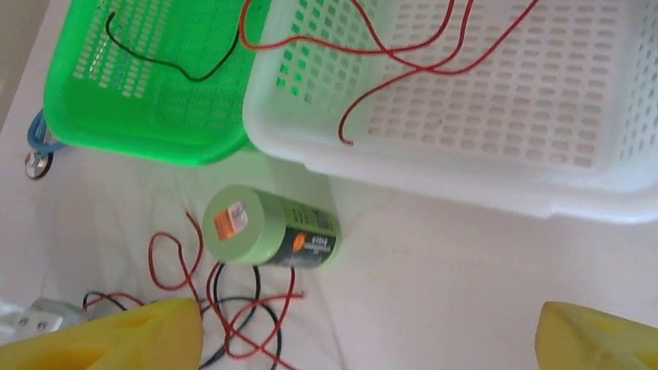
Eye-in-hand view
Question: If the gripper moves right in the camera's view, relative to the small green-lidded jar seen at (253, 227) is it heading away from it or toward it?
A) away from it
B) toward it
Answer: A)

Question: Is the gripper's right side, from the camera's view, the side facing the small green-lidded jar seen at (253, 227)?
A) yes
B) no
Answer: B)

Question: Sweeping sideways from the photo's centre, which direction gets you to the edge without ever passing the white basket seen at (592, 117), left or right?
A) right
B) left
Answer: B)

